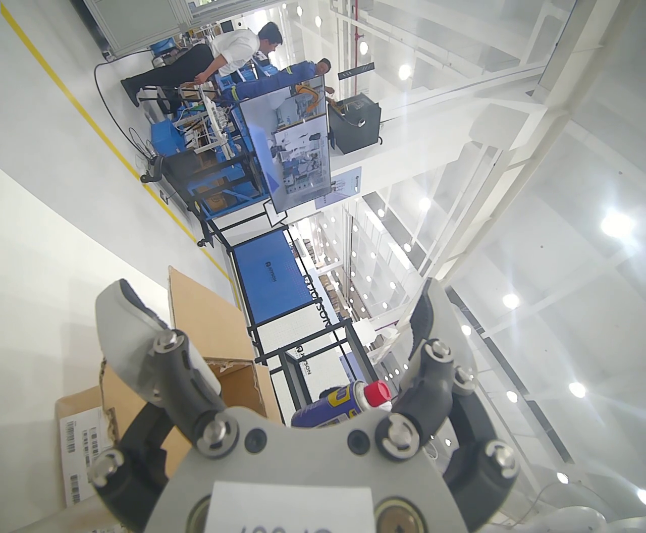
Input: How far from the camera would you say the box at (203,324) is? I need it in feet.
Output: approximately 1.2 feet
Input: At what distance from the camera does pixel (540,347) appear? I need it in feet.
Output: approximately 21.8 feet
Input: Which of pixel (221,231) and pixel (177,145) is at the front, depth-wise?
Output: pixel (177,145)
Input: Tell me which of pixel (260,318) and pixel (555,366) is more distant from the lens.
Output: pixel (555,366)
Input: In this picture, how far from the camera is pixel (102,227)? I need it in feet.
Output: approximately 4.6 feet
